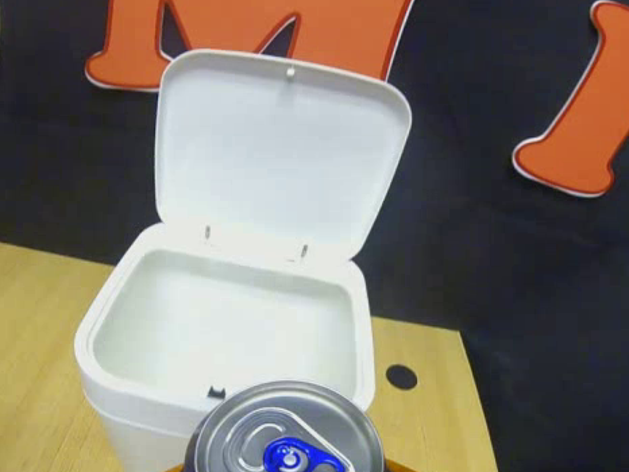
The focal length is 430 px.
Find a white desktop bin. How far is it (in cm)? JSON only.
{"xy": [230, 308], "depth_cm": 42.8}
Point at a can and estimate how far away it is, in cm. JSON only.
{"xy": [284, 453], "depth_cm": 10.9}
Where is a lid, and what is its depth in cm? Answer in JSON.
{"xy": [278, 130], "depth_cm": 29.9}
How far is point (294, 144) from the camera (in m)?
0.308
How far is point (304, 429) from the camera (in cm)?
11.4
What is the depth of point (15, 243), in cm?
61.6
